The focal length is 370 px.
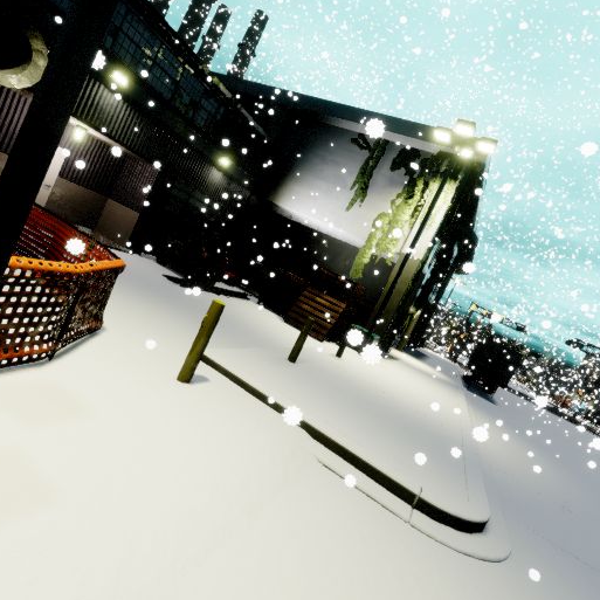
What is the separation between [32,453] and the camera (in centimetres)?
300

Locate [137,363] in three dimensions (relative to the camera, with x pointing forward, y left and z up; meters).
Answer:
(5.50, 2.38, -0.92)

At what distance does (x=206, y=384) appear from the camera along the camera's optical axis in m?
5.91

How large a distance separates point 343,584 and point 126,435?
8.03ft

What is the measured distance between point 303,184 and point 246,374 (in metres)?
15.7

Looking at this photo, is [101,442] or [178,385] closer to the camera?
[101,442]

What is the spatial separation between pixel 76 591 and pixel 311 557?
2.02 m

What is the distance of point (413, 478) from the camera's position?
5.64 m

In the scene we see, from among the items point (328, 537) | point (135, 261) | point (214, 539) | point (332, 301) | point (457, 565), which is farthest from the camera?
point (332, 301)

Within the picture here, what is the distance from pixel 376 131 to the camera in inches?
138

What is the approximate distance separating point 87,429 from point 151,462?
69cm

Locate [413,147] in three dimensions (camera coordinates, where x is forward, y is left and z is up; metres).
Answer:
(18.23, -5.57, 7.46)

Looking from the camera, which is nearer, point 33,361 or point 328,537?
point 328,537

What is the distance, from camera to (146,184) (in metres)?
14.9

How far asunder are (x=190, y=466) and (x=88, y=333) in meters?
2.78

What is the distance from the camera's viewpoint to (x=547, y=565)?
558 cm

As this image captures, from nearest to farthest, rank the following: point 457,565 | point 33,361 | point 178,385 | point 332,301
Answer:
point 33,361
point 457,565
point 178,385
point 332,301

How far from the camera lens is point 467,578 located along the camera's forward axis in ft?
14.1

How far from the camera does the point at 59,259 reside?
6669 mm

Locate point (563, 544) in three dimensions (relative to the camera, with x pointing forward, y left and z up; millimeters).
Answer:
(6650, -4651, -4313)

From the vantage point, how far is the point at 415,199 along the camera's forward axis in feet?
58.5

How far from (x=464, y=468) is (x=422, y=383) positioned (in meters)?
9.26

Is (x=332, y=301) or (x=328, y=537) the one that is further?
(x=332, y=301)
